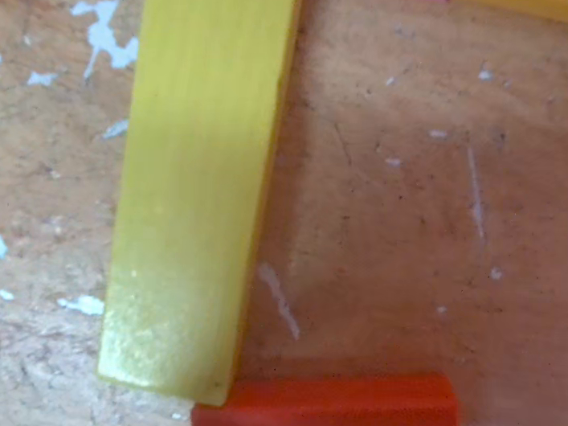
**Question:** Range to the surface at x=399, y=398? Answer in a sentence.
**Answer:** Measured from the camera, the surface at x=399, y=398 is 11.7 cm away.

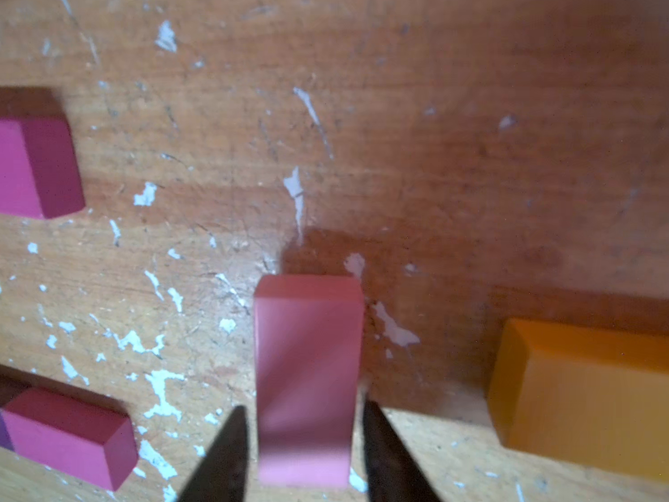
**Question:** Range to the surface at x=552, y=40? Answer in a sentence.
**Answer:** Measured from the camera, the surface at x=552, y=40 is 7.0 cm away.

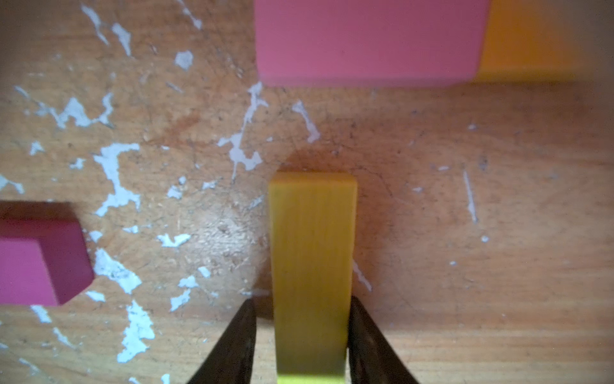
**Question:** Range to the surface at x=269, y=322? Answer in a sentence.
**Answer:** Measured from the camera, the surface at x=269, y=322 is 10.4 cm away.

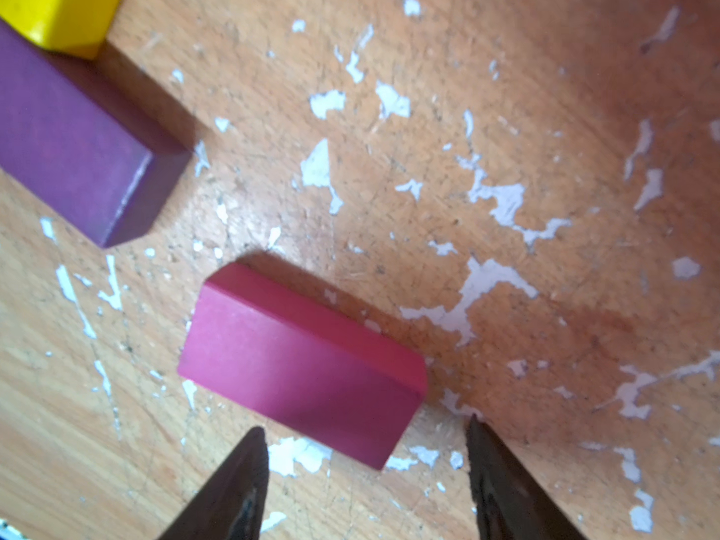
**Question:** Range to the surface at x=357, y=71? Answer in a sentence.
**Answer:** Measured from the camera, the surface at x=357, y=71 is 8.0 cm away.

